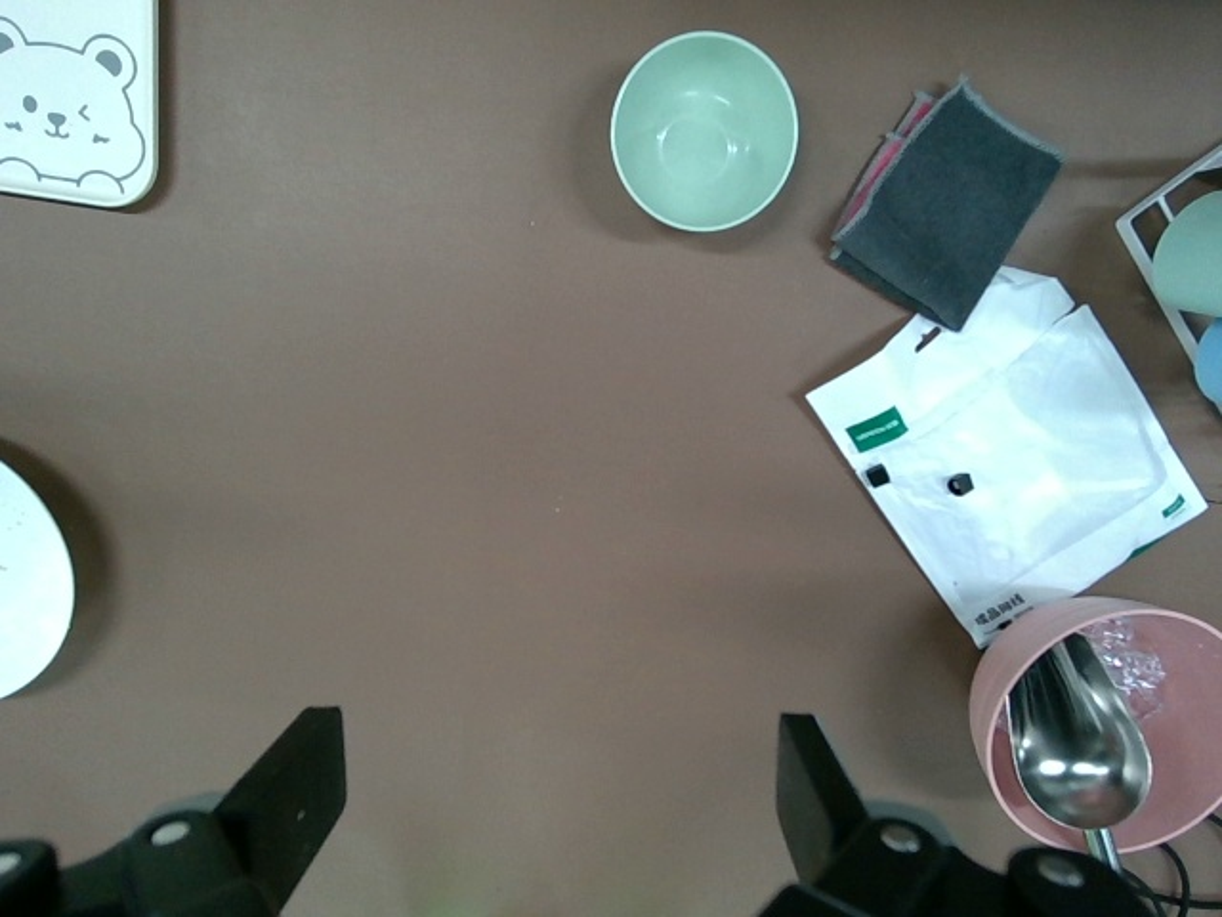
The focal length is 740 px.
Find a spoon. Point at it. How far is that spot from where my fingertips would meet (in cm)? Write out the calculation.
Where the fingertips would meet: at (567, 730), depth ≈ 16.4 cm
Spoon: at (1089, 747), depth ≈ 54.5 cm
Forward = object depth - fingertip depth = 54.5 - 16.4 = 38.1 cm
Right of the fingertips ≈ 36.3 cm
Down from the fingertips ≈ 15.4 cm
Distance = sqrt(forward^2 + right^2 + down^2) = sqrt(38.1^2 + 36.3^2 + 15.4^2) = 54.8 cm
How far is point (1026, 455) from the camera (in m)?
0.567
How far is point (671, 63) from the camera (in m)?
0.479
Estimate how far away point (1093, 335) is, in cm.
54.7
